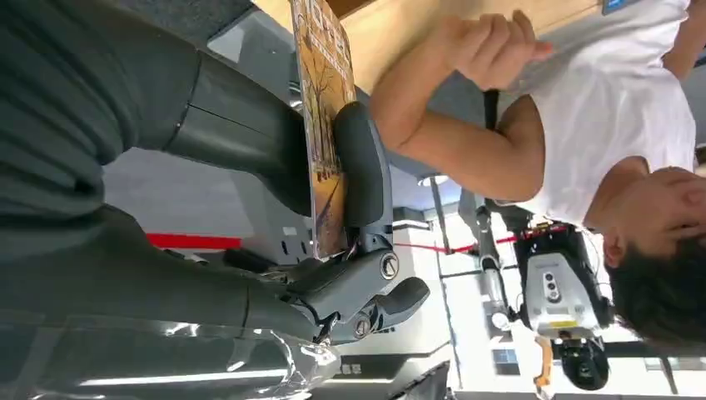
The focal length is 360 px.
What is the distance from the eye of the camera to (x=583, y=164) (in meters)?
0.620

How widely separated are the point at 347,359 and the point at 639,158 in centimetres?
608.3

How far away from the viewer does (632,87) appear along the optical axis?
2.010 feet

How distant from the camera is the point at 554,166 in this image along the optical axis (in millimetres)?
628

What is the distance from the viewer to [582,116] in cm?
61.7

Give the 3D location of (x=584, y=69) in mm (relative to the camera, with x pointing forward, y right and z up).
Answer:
(623, 402, 232)

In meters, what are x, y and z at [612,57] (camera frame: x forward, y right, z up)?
(0.622, 0.451, 0.252)

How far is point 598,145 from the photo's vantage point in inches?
24.11

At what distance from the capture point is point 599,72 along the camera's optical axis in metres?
0.620

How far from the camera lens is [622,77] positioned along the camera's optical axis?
618mm

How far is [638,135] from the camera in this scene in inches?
23.69

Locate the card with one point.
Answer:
[322,125]
